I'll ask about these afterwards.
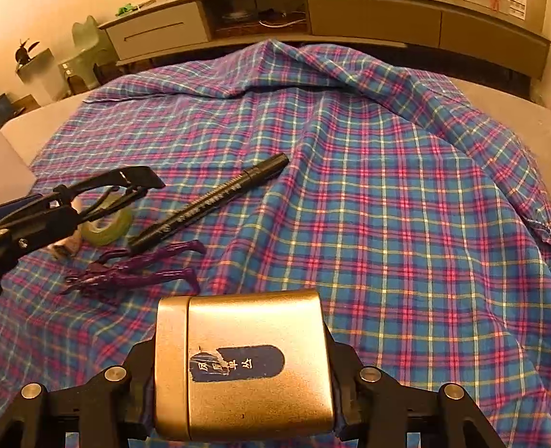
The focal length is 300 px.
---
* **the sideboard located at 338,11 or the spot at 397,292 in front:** spot at 397,292
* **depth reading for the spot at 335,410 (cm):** 6.9
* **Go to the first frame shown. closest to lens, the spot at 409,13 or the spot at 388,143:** spot at 388,143
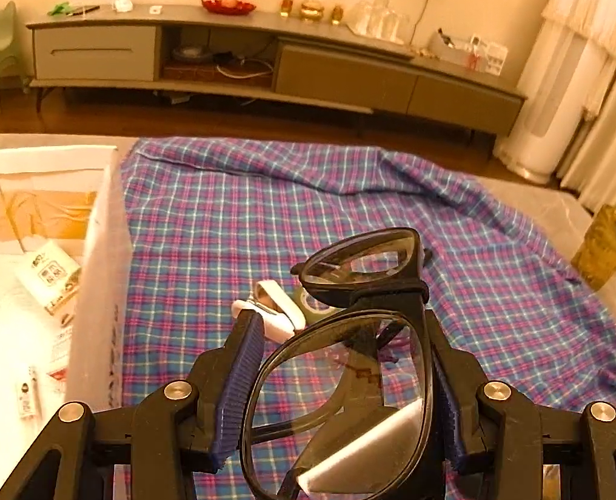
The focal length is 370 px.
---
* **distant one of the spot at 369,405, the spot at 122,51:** spot at 122,51
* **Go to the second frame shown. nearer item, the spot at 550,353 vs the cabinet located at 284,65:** spot at 550,353
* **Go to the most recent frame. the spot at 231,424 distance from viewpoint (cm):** 8.3
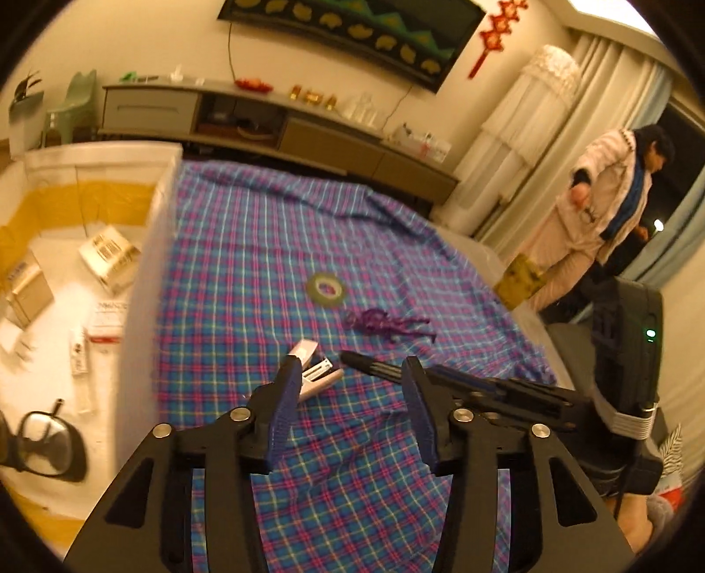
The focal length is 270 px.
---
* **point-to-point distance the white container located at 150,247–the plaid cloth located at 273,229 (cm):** 24.4
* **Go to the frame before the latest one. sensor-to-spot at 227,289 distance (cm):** 34.4
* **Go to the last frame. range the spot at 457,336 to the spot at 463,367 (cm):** 7.0
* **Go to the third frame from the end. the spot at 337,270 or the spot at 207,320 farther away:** spot at 337,270
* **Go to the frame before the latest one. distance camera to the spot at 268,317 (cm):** 30.2
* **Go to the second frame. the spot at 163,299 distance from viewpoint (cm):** 32.0
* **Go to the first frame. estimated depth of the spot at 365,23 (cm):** 99.2
